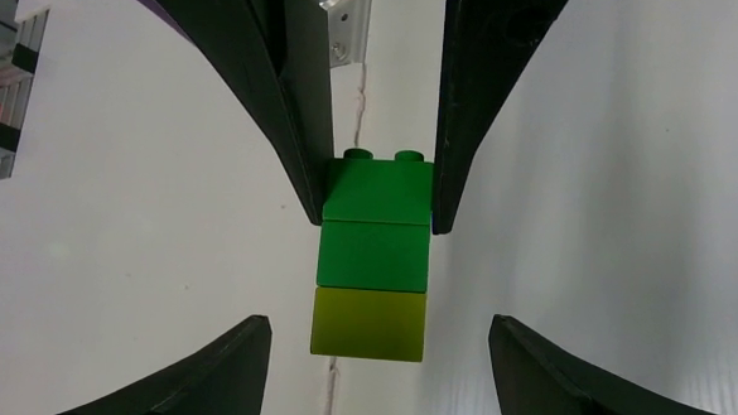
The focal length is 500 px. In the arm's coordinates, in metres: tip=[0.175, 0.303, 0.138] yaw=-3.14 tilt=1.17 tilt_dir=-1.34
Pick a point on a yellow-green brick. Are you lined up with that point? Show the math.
Yellow-green brick: pixel (369, 322)
Spot straight below the gripper: (378, 331)
Gap right in the image ≈ 0.003 m
Gap up in the image ≈ 0.002 m
Image right, in the arm's axes = (cos(yaw), sin(yaw)) = (cos(-3.14), sin(-3.14)) = (-1.000, -0.002)
Image up, in the arm's axes = (-sin(yaw), cos(yaw)) = (0.002, -1.000)
Move = gap right × image right + gap up × image up = 0.003 × (-1.000, -0.002) + 0.002 × (0.002, -1.000) = (-0.003, -0.002) m
Goal = tip + move = (0.175, 0.303) + (-0.003, -0.002) = (0.172, 0.301) m
Distance to move = √((-0.003)² + (-0.002)²) = 0.004 m
Lined up (within 0.02 m)? 0.004 < 0.02, so yes
